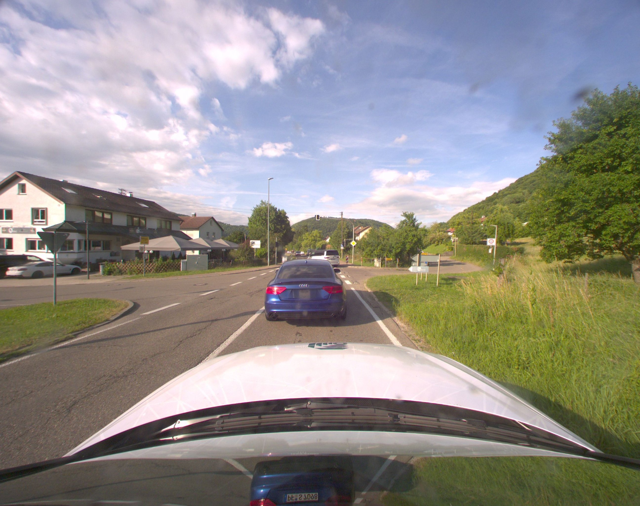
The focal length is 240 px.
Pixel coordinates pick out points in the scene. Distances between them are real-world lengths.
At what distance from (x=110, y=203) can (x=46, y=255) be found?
28.5ft

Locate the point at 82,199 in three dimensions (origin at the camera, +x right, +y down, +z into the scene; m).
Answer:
(-27.31, -5.81, 27.06)

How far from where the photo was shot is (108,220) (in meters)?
29.9

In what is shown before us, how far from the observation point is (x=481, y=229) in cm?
5320

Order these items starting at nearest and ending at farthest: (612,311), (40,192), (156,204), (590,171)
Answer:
(612,311)
(590,171)
(40,192)
(156,204)

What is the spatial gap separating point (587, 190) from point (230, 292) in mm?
14480

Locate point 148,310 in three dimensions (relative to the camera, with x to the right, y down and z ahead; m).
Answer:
(-5.20, 1.72, 7.07)

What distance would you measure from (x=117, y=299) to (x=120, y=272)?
16.7m

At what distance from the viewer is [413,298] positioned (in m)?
7.69

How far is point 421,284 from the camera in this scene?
1158cm

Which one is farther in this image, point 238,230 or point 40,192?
point 238,230

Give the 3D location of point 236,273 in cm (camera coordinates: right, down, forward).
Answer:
(-775, 187, 2098)

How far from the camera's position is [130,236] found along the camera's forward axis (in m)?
29.2

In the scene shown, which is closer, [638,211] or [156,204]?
[638,211]

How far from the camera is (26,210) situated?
2497 cm

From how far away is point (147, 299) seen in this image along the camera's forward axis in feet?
30.4

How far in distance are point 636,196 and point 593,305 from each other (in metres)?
7.60

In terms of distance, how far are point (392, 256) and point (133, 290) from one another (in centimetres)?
2311

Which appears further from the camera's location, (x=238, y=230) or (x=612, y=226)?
(x=238, y=230)

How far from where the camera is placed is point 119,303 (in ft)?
26.6

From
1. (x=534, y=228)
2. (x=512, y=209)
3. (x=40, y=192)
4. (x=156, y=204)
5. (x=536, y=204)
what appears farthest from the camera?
(x=512, y=209)

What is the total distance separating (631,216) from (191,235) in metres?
55.7

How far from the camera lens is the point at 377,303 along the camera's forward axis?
283 inches
